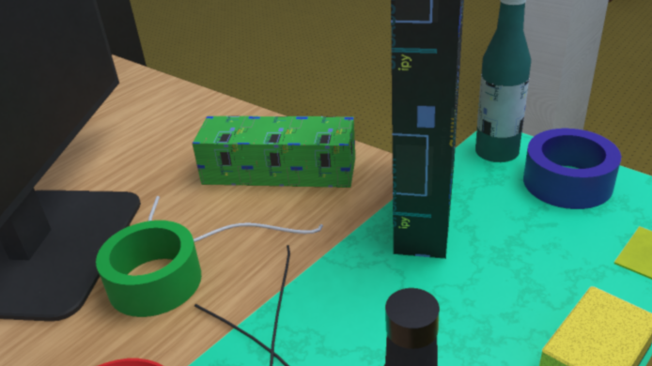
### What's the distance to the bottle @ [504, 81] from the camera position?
roughly 78.8 cm

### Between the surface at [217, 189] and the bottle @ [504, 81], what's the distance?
roughly 39.7 cm

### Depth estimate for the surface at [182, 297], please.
roughly 68.7 cm

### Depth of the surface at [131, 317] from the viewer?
roughly 68.1 cm

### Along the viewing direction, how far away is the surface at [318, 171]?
roughly 83.0 cm

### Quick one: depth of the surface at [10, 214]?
roughly 70.1 cm

